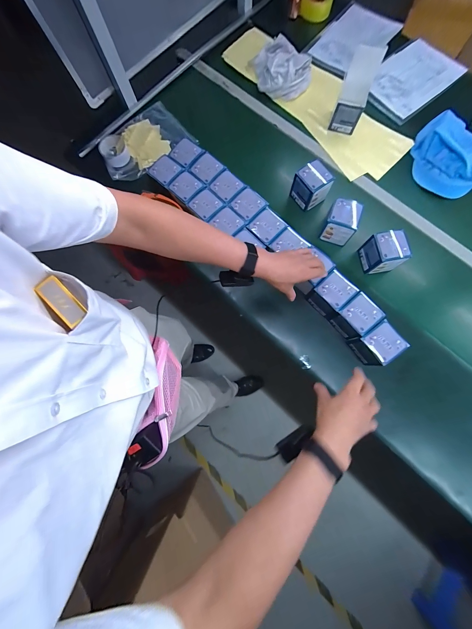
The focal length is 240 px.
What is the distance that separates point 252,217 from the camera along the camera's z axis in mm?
655

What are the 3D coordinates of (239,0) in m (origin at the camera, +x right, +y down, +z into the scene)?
(0.016, -1.348, 1.025)

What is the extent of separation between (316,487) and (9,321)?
1.287 ft

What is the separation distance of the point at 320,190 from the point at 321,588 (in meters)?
1.831

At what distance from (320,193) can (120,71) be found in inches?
35.40

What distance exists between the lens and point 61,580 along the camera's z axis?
18.4cm

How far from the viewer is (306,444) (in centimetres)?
37.0

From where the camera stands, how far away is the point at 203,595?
9.59 inches

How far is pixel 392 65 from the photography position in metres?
0.941

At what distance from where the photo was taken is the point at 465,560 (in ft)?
3.439

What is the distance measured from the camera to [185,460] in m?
1.260

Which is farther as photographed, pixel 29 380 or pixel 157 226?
pixel 157 226

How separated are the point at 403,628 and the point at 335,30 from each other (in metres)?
2.665

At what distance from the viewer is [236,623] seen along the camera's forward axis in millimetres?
233

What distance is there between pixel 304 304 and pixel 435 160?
2.171 ft

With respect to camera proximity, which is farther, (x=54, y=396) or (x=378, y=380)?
(x=378, y=380)

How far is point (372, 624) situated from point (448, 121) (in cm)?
214.4

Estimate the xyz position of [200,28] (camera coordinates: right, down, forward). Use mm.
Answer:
(-145, -1163, 974)

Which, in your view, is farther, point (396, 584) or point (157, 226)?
point (396, 584)

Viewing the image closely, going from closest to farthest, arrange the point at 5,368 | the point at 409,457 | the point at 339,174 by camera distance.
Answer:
the point at 5,368 < the point at 409,457 < the point at 339,174

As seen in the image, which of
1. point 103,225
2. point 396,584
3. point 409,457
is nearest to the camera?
point 103,225

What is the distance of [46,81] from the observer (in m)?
0.827

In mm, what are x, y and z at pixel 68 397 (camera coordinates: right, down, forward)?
(-161, 79, 230)
